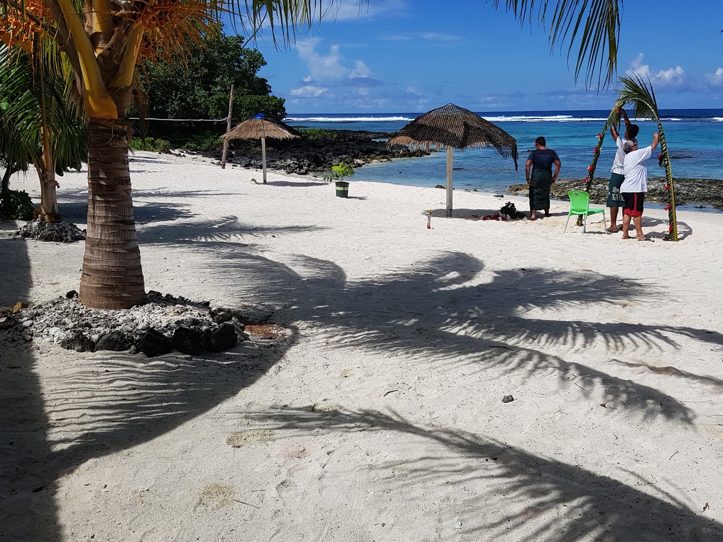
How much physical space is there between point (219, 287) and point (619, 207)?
7493 mm

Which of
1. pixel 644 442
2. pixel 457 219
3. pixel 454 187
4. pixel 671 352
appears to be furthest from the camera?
pixel 454 187

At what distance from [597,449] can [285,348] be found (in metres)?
2.54

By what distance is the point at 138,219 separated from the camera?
1164 centimetres

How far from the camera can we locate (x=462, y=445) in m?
3.66

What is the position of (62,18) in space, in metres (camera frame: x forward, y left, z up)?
(4.55, 2.04, 1.72)

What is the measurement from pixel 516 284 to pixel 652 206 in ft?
42.3

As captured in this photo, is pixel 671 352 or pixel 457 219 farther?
pixel 457 219

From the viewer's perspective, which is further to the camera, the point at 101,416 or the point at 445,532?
the point at 101,416

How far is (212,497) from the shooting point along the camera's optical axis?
10.2 feet

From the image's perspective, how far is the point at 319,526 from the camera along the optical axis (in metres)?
2.93

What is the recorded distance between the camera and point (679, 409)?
413 centimetres

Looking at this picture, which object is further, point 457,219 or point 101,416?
point 457,219

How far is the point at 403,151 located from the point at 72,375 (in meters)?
39.6

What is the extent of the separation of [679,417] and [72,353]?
13.6 feet

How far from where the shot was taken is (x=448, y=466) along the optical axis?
343cm

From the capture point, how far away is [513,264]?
8696 millimetres

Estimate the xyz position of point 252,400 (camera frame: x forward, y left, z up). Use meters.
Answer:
(4.20, 0.71, -0.84)

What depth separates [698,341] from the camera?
17.8 feet

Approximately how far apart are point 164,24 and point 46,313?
2442 mm

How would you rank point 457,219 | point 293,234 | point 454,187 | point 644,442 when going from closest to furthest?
1. point 644,442
2. point 293,234
3. point 457,219
4. point 454,187

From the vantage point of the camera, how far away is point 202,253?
848 cm

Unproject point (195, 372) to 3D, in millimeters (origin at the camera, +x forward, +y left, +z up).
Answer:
(4541, 1161, -714)
